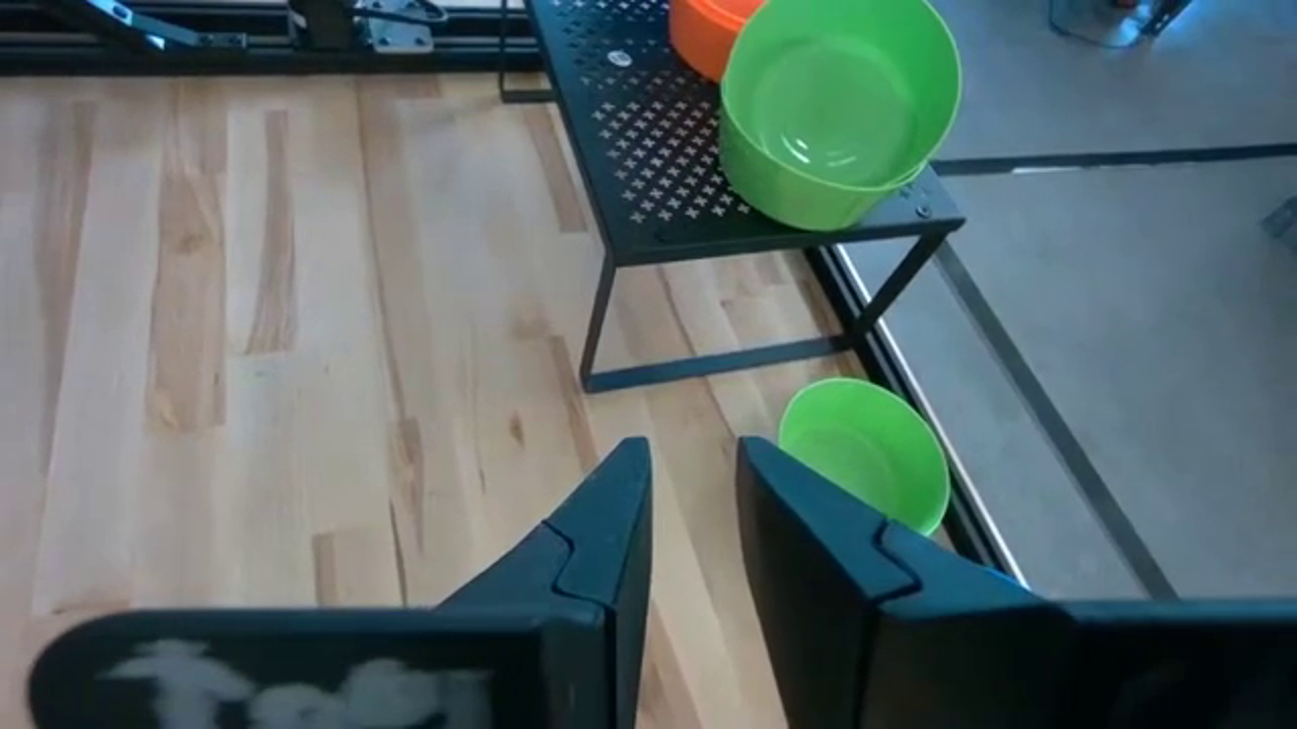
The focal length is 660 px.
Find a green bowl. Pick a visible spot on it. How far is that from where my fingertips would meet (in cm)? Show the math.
Where the fingertips would meet: pixel (710, 472), depth ≈ 10.9 cm
Green bowl: pixel (854, 432), depth ≈ 48.0 cm
Ahead = object depth − fingertip depth = 48.0 − 10.9 = 37.1 cm
Right of the fingertips ≈ 14.1 cm
Down from the fingertips ≈ 3.5 cm
Total distance = √(ahead² + right² + down²) = √(37.1² + 14.1² + 3.5²) = 39.8 cm
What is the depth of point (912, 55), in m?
0.36
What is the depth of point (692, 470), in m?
0.45
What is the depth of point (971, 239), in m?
1.98
